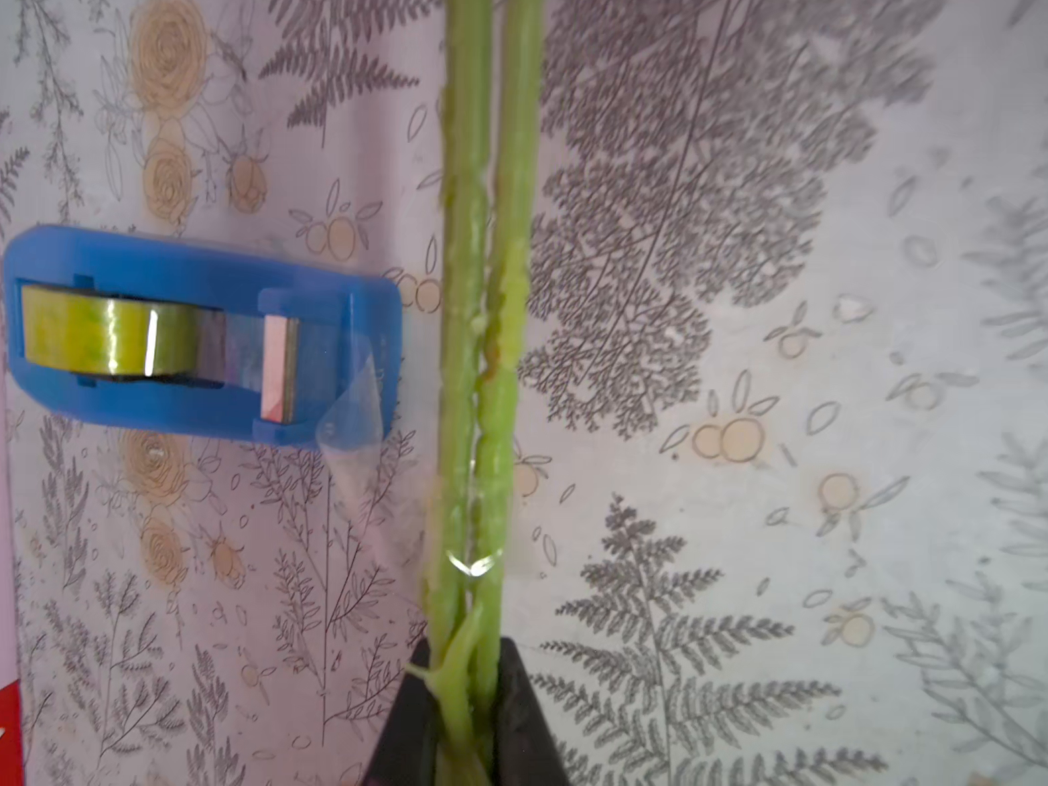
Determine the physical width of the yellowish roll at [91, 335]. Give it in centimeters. approximately 1.9 centimeters
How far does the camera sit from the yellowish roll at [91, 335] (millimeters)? approximately 114 millimeters
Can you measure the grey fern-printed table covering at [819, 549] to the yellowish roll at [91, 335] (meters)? approximately 0.188 meters
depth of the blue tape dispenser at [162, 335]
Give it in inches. approximately 4.7 inches
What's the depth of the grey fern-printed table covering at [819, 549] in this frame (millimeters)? approximately 110 millimeters
